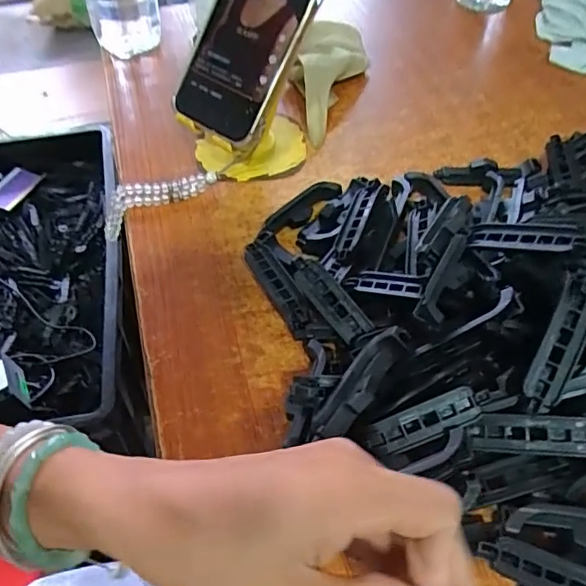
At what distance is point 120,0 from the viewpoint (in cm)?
50.5

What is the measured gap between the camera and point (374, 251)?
1.169 ft

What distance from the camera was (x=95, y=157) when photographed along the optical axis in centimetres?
97.5

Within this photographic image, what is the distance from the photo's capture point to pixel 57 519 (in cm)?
19.5

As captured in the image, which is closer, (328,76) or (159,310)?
(159,310)

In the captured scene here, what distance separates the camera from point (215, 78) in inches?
15.96

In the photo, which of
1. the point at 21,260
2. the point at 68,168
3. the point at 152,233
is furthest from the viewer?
the point at 68,168

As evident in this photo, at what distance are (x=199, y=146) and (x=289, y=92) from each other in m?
0.118

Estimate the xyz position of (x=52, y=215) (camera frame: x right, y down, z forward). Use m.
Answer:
(-0.411, -0.131, 0.901)

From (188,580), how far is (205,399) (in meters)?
0.150

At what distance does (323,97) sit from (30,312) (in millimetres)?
535

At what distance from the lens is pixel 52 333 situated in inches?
29.03

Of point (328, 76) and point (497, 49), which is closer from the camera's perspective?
point (328, 76)

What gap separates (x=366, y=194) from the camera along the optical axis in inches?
15.20

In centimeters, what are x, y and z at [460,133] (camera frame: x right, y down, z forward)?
(14.2, -13.6, 48.2)

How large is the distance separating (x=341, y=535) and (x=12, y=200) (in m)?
0.922

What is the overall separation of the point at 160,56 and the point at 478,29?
0.346 m

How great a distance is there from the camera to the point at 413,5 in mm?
640

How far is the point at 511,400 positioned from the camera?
276 mm

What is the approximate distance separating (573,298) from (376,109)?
0.948 ft

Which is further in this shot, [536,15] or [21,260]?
[21,260]

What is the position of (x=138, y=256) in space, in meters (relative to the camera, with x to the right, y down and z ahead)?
(-0.112, -0.026, 0.384)

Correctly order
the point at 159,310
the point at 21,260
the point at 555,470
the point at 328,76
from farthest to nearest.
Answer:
the point at 21,260
the point at 328,76
the point at 159,310
the point at 555,470
